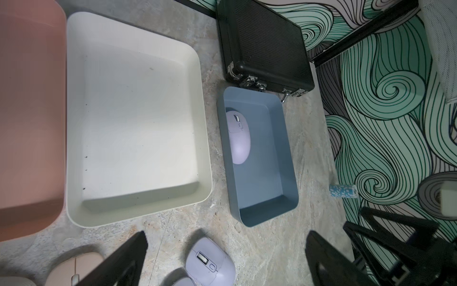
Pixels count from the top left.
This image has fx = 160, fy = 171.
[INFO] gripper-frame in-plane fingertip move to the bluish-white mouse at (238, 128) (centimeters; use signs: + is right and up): 2.8, -3.2
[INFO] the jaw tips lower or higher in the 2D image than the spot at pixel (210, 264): higher
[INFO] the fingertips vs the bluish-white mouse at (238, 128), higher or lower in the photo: lower
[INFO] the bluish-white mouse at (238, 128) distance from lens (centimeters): 33.1
